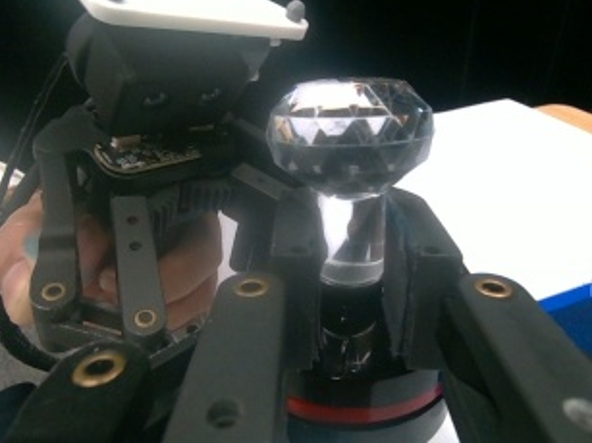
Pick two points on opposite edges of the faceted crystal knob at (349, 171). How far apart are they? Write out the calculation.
Physical span ≈ 4.2 cm
Edge pixels: (349, 79), (349, 286)
Apparent span = 286 - 79 = 207 px
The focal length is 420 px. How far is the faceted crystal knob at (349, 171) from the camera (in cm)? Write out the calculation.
Depth = focal length * physical span / apparent span = 420 * 4.2 / 207 = 8.5 cm
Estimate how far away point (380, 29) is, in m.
1.12
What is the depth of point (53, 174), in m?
0.12
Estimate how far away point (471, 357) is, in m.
0.06
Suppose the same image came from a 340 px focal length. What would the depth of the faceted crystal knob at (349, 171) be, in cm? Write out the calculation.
Depth = focal length * physical span / apparent span = 340 * 4.2 / 207 = 6.9 cm
